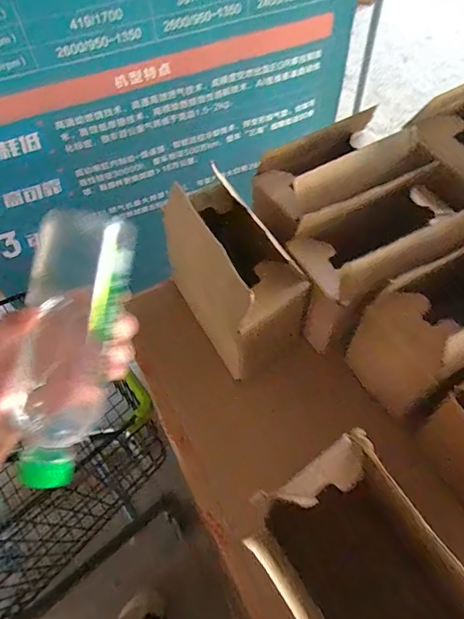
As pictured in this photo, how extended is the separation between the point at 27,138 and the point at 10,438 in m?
0.539

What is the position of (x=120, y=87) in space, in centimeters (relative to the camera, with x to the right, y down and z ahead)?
(-18.0, -35.7, 68.6)

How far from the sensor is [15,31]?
1.897ft

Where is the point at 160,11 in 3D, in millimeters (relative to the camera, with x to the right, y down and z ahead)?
(-106, -440, 626)

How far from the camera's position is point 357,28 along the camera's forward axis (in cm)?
77.1

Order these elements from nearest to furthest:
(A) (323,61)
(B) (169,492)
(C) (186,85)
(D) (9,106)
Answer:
(D) (9,106) < (C) (186,85) < (A) (323,61) < (B) (169,492)

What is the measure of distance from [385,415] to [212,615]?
77.6 cm

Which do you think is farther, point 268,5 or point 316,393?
point 268,5

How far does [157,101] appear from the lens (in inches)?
28.66

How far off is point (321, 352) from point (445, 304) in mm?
157

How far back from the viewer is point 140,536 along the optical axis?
1.176 m

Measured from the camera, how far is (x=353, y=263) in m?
0.451

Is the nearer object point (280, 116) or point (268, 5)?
point (268, 5)

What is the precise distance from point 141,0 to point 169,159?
278mm

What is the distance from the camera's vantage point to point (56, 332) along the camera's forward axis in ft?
1.149

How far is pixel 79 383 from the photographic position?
329mm

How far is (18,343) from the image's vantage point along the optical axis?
311 mm

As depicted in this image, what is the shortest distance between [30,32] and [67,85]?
0.279 ft

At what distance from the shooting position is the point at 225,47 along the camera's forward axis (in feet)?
2.315

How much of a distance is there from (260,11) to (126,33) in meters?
0.219

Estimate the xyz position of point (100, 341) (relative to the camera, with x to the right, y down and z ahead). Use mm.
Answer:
(-99, 24, 332)

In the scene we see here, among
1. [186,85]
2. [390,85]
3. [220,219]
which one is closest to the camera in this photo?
[220,219]

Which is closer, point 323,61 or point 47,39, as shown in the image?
point 47,39
